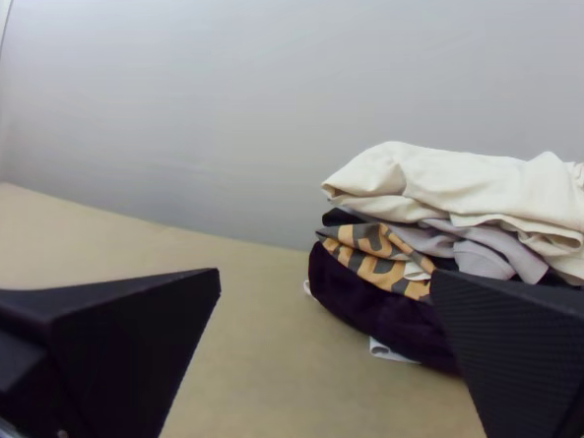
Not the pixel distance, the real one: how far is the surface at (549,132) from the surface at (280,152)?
585mm

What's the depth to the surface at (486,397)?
67mm

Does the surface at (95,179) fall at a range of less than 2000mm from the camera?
yes

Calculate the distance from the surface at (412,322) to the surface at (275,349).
135mm

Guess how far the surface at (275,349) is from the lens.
317mm

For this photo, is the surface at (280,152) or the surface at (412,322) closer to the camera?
the surface at (412,322)

